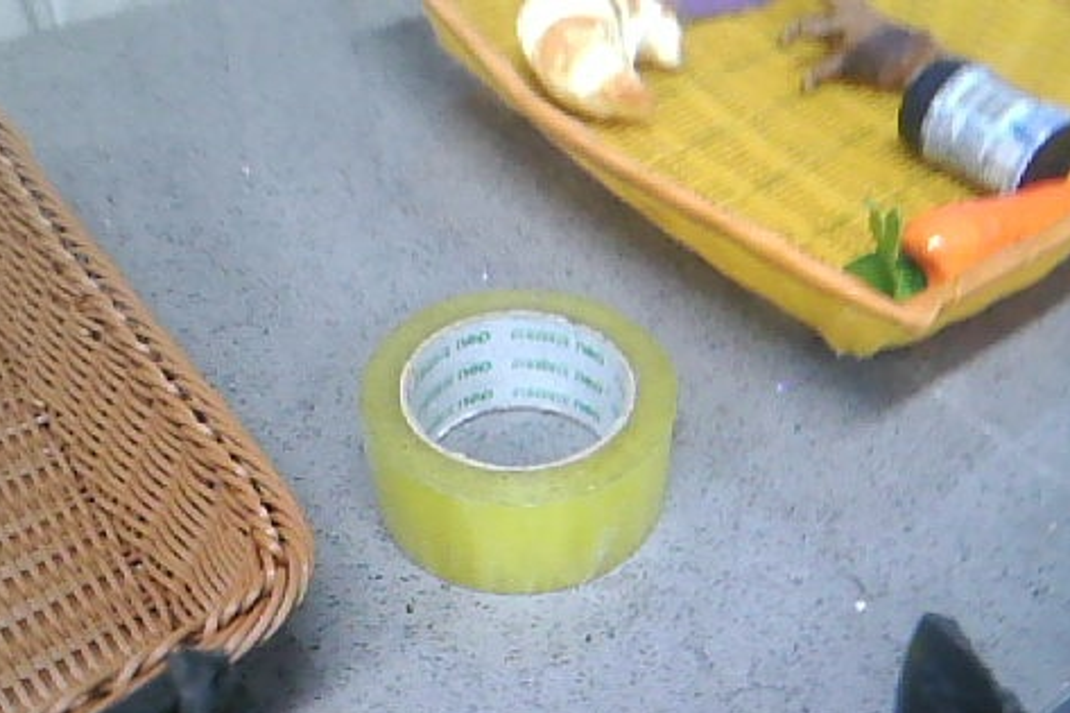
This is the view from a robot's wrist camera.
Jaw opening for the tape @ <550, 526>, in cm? 10.2 centimetres
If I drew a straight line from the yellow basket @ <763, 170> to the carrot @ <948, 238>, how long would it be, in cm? 13.0 centimetres
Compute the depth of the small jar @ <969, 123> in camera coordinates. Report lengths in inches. 20.8 inches
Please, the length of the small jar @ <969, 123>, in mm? 86 millimetres
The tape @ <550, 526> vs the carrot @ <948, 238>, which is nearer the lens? The tape
